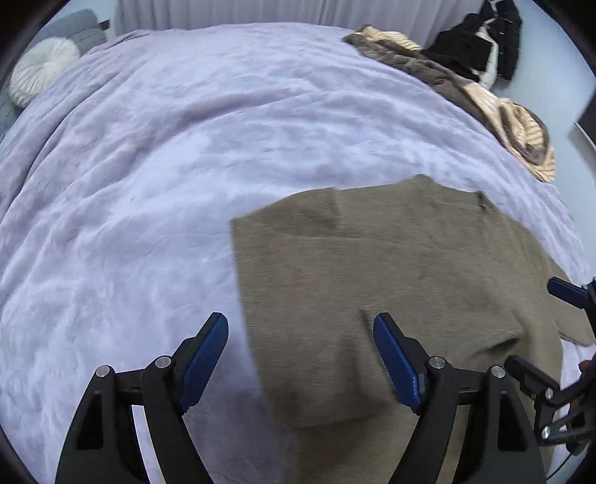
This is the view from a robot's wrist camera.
Depth of point (460, 411) from the viewer in inches? about 5.3 inches
Depth of the olive-brown knit sweater @ (391, 268) from the viewer in inches? about 7.5 inches
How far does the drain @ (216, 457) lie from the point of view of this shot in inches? I can't spot any drain.
Find the distance between the lavender bedspread @ (186, 156) and the camera. Measure in inches. about 9.1 inches
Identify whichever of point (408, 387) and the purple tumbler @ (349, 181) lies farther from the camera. I can't answer that: there isn't a purple tumbler in the photo.
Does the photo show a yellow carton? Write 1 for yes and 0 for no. 0
Could you check which is nearer to the camera, point (471, 114) or point (176, 238)? point (176, 238)
